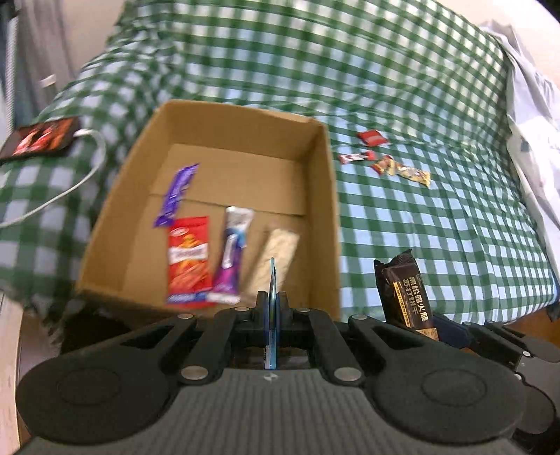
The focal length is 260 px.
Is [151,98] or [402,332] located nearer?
[402,332]

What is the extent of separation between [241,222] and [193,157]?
0.559 ft

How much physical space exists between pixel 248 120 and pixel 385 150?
0.377 meters

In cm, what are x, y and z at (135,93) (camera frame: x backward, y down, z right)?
(-41.5, -28.0, -27.6)

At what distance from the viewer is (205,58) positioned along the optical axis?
0.549 metres

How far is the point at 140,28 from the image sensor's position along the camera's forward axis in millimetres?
440

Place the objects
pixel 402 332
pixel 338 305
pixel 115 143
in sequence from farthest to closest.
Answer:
pixel 115 143 → pixel 338 305 → pixel 402 332

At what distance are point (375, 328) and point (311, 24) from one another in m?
0.704

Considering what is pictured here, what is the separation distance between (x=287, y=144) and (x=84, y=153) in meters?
0.346

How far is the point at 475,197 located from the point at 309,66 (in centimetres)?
59.6

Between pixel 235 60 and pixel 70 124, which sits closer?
pixel 70 124

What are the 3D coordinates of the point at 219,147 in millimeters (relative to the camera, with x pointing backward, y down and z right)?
(-473, -164, -100)

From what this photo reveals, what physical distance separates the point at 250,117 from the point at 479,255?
58.0 cm

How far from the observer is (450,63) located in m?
0.533

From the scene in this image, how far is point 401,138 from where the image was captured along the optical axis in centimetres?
64.2

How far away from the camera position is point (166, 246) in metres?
0.358

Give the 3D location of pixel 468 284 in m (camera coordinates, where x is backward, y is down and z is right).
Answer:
(-0.431, 0.108, 0.419)

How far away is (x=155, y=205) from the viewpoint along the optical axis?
390mm

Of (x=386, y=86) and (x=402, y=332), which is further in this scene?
(x=386, y=86)

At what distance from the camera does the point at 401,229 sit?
1.573 ft

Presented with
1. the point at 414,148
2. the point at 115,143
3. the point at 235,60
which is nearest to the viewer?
the point at 115,143

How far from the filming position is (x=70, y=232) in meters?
0.269

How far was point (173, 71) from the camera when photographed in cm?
52.3
